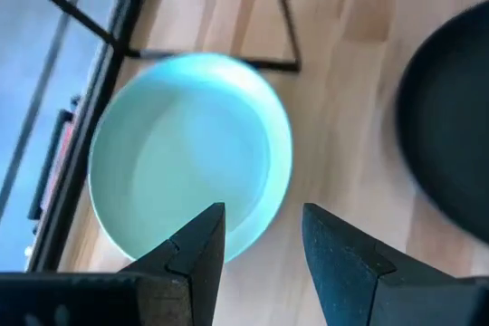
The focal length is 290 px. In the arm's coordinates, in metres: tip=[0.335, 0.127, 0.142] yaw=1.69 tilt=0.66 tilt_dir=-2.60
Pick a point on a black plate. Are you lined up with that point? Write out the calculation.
Black plate: at (463, 91)
Spot straight below the gripper: (309, 229)
Error right in the image ≈ 0.127 m
Error up in the image ≈ 0.104 m
Image right, in the arm's axes = (cos(yaw), sin(yaw)) = (cos(1.69), sin(1.69)) = (-0.119, 0.993)
Image up, in the arm's axes = (-sin(yaw), cos(yaw)) = (-0.993, -0.119)
Move = error right × image right + error up × image up = 0.127 × (-0.119, 0.993) + 0.104 × (-0.993, -0.119) = (-0.118, 0.114) m
Target = tip + move = (0.335, 0.127) + (-0.118, 0.114) = (0.217, 0.241) m
Length of the move = √((-0.118)² + 0.114²) = 0.164 m
Lined up (within 0.02 m)? 0.164 ≥ 0.02, so no
